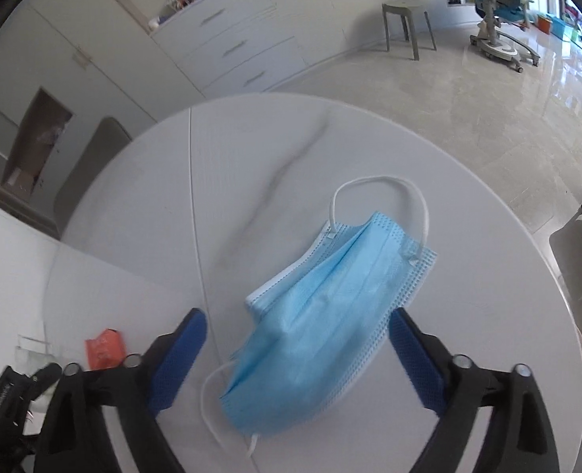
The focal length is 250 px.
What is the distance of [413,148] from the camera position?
0.165 meters

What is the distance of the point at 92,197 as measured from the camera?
457mm

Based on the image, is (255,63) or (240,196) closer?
(240,196)

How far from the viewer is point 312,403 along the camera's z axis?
11.1 centimetres

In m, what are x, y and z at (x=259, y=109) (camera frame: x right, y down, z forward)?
(-0.039, -0.154, 0.267)

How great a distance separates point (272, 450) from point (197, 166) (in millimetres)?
290

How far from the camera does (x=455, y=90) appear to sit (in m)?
1.037

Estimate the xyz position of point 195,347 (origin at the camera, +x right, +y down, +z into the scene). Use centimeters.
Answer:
(-4.3, 4.9, 9.6)

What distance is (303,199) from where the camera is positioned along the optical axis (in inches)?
7.32

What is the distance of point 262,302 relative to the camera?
10.9cm

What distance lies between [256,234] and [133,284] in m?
0.174

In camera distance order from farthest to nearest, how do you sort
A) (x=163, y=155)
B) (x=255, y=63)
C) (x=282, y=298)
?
(x=255, y=63) > (x=163, y=155) > (x=282, y=298)

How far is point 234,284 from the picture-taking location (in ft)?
0.596

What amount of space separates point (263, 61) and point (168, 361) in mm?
1916

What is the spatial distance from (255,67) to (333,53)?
624 mm

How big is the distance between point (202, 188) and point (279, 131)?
100 mm

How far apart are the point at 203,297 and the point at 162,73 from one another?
178.9 centimetres

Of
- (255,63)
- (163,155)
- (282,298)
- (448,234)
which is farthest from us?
(255,63)

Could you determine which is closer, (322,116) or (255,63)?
(322,116)

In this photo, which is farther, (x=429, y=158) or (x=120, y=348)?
(x=120, y=348)

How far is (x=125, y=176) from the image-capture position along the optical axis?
0.381m

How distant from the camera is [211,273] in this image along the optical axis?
0.640 feet

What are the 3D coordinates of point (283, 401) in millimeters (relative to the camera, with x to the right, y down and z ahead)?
(-4, 86, 107)
